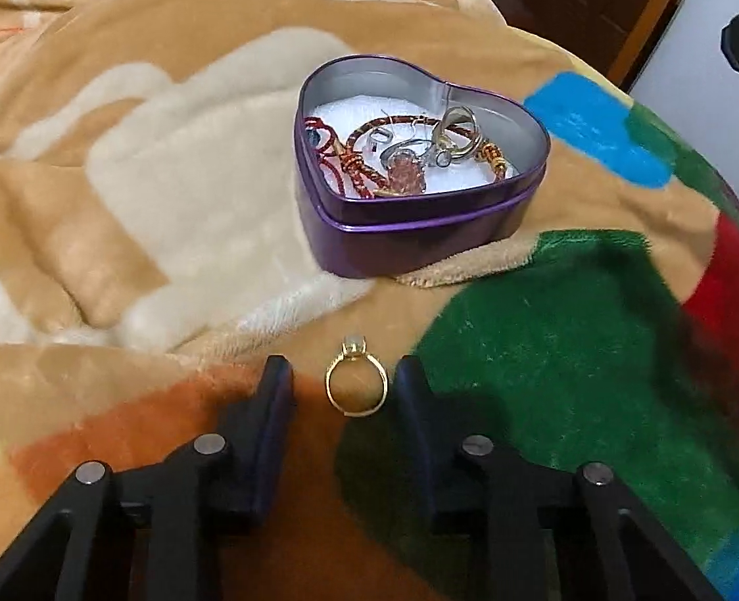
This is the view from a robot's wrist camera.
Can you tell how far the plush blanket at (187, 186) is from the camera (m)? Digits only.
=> 0.144
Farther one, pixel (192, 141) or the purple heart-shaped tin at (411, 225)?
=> pixel (192, 141)
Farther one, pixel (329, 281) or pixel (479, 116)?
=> pixel (479, 116)
